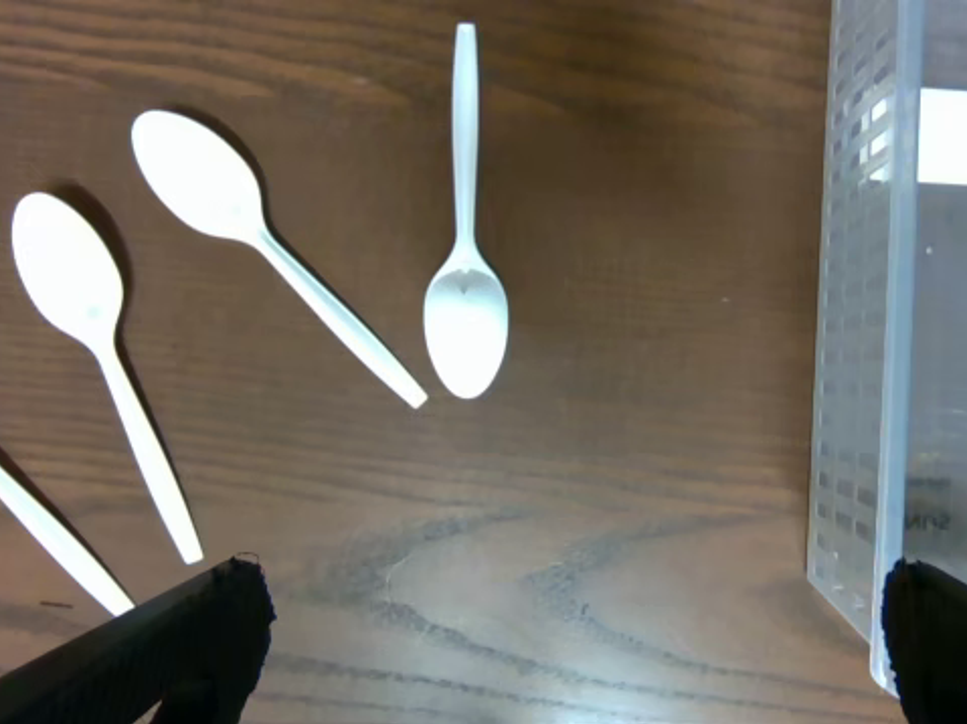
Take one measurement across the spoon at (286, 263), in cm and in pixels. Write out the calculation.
True span: about 17.5 cm
Edges: (139, 117), (424, 401)
Apparent span = sqrt((424 - 139)^2 + (401 - 117)^2) = 402 px
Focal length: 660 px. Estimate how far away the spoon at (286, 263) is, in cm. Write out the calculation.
Depth = focal length * true span / apparent span = 660 * 17.5 / 402 = 28.7 cm
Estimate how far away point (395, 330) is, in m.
0.295
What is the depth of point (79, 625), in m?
0.284
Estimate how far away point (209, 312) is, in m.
0.290
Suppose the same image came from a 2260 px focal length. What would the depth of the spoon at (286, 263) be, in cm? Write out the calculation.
Depth = focal length * true span / apparent span = 2260 * 17.5 / 402 = 98.4 cm
